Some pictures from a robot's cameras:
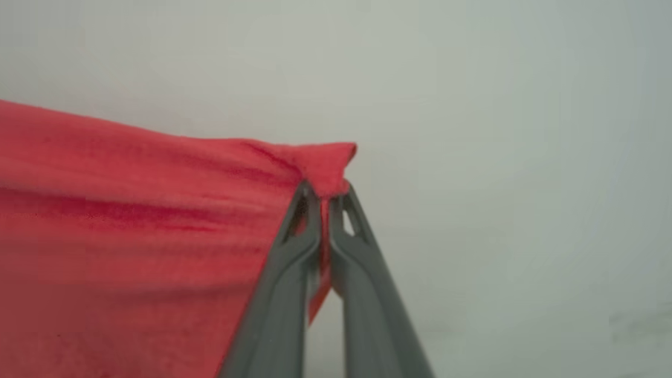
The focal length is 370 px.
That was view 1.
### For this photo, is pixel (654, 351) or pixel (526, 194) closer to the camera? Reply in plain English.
That's pixel (526, 194).

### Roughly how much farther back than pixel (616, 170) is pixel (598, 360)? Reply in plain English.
Roughly 107 mm farther from the camera.

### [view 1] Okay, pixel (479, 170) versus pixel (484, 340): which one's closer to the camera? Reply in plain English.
Pixel (479, 170), I think.

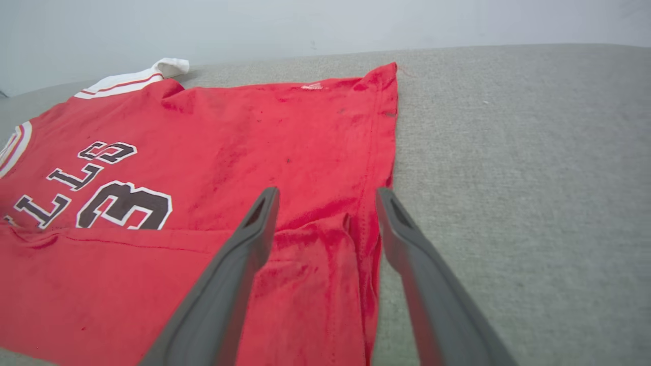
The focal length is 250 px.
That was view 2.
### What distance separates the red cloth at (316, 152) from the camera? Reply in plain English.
Roughly 184 mm.

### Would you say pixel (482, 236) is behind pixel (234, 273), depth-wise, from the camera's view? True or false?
True.

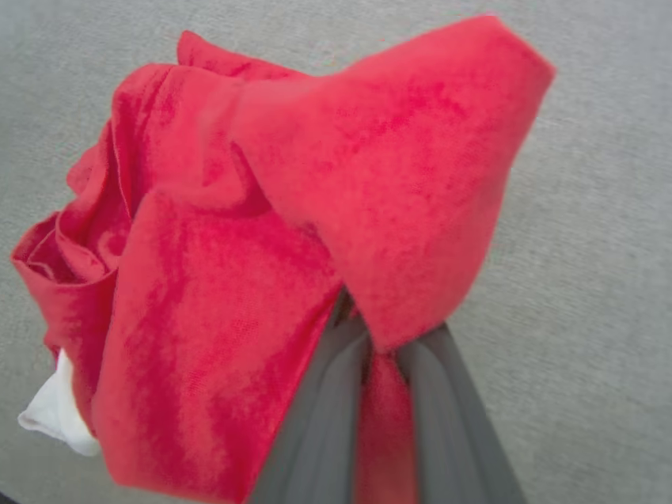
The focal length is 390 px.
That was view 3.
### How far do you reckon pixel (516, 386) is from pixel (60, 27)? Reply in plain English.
Around 364 mm, point to point.

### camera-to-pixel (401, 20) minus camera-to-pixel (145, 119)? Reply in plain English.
Pixel (401, 20) is farther by 49 mm.

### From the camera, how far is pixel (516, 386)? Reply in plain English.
Maybe 173 mm.

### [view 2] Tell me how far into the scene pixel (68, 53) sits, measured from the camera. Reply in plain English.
It's about 537 mm away.

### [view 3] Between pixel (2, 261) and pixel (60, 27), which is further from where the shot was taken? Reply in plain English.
Pixel (60, 27) lies farther out.

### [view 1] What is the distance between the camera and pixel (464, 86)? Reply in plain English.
It's 239 mm away.

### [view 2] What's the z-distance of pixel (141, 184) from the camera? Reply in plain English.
It's 189 mm away.

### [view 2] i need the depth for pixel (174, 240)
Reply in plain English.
Its depth is about 150 mm.

